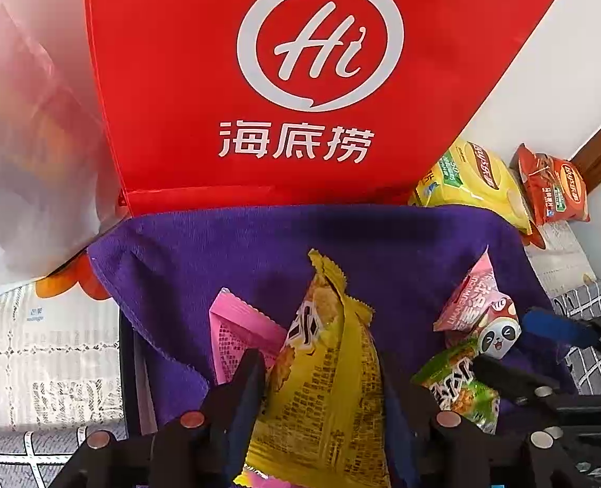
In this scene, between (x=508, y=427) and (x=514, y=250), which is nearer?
(x=508, y=427)

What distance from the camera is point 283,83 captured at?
155 mm

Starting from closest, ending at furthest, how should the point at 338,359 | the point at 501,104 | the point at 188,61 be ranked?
the point at 338,359 → the point at 188,61 → the point at 501,104

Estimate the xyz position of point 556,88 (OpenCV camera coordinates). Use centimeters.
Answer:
(33.4, -22.2, 29.3)

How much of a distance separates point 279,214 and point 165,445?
7.16 inches

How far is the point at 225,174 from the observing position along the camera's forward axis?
20.2cm

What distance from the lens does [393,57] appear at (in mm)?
147

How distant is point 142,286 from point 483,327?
8.97 inches

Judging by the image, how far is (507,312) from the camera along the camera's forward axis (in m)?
0.195

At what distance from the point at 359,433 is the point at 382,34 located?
174 mm

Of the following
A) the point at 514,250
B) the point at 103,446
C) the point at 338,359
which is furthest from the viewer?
the point at 514,250

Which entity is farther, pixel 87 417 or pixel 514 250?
pixel 514 250

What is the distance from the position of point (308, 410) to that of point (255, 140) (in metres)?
0.149

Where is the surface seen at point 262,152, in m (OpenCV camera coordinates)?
(-0.024, -0.056, 0.193)

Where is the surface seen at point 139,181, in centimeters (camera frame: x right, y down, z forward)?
(-10.4, -4.2, 18.8)

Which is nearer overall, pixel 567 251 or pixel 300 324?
pixel 300 324

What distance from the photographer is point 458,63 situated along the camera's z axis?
0.489 ft

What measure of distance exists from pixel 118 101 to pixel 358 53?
4.89 inches

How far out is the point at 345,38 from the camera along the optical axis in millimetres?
136

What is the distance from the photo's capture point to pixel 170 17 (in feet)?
0.352

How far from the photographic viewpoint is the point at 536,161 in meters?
0.375

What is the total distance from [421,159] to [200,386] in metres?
0.211

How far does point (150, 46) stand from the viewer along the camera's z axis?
0.383 feet
